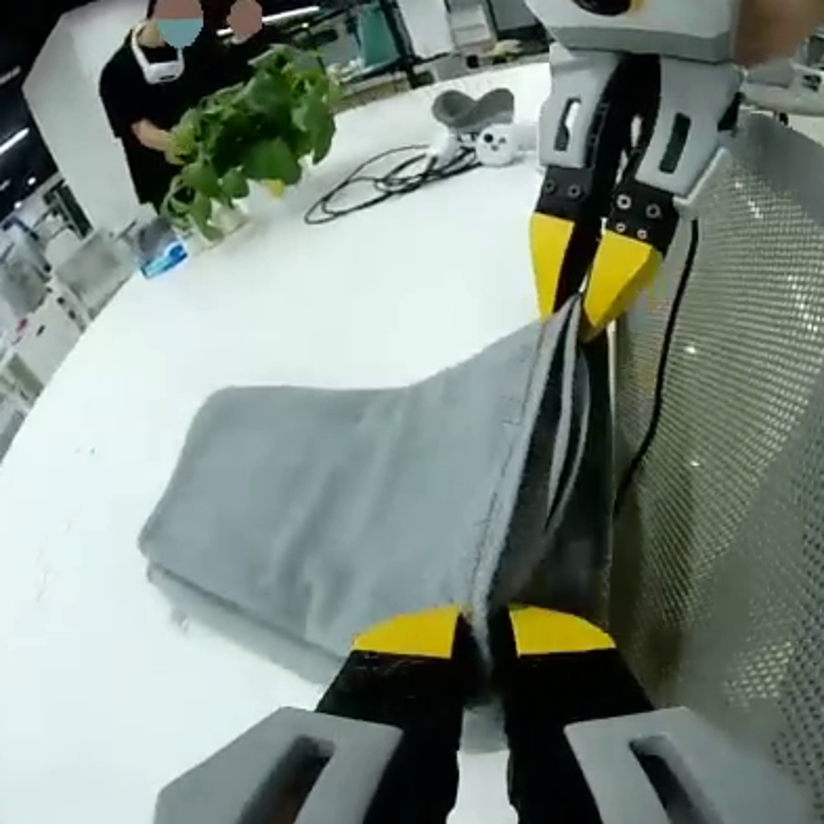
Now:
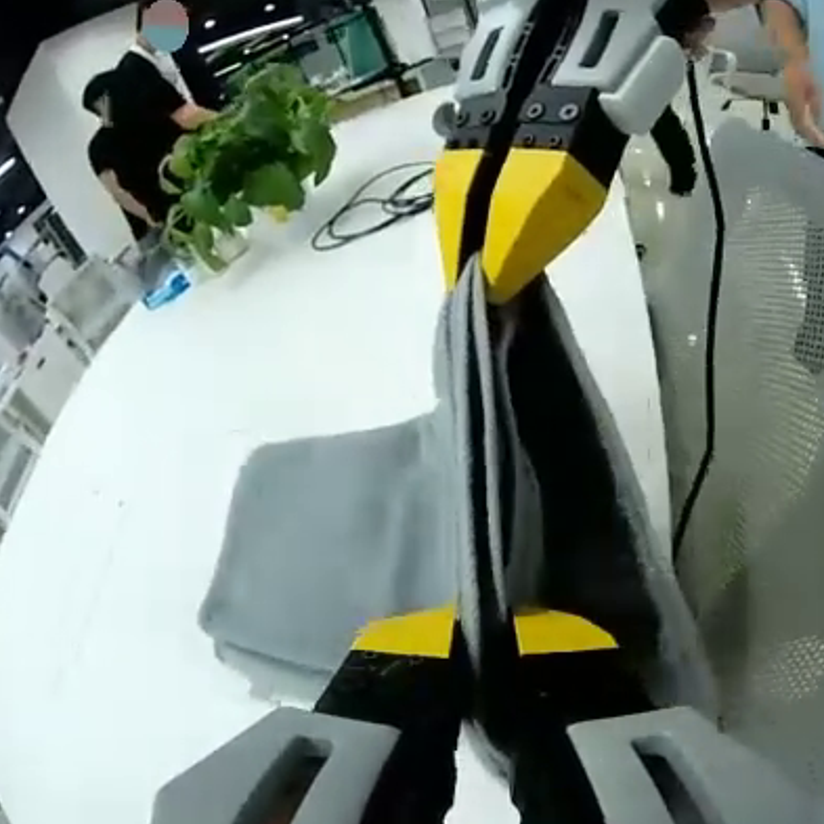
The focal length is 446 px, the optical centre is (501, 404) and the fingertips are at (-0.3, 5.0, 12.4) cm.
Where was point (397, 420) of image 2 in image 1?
[365, 385]
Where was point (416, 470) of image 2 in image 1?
[365, 431]
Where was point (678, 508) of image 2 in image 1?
[617, 486]
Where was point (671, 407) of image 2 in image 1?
[626, 391]
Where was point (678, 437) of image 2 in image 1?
[628, 420]
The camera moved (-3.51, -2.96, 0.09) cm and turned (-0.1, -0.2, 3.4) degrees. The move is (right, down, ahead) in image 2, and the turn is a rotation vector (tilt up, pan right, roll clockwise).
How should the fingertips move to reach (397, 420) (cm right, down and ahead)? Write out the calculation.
Same point in image 1: (365, 385)
Lens distortion: too large to triangulate
Depth: about 34.7 cm
Right of the camera: about -8.3 cm
Down from the camera: about 1.2 cm
Offset = (right, down, depth) - fingertips = (-8.3, 1.2, 34.7) - (-0.3, 5.0, 12.4) = (-8.0, -3.8, 22.3) cm
Between the fingers? no
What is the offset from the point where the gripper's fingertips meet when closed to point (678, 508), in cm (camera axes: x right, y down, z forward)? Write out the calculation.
Same point in image 1: (617, 486)
Lens distortion: too large to triangulate
Depth: about 25.1 cm
Right of the camera: about 10.8 cm
Down from the camera: about 6.3 cm
Offset = (right, down, depth) - fingertips = (10.8, 6.3, 25.1) - (-0.3, 5.0, 12.4) = (11.1, 1.3, 12.7) cm
Between the fingers? no
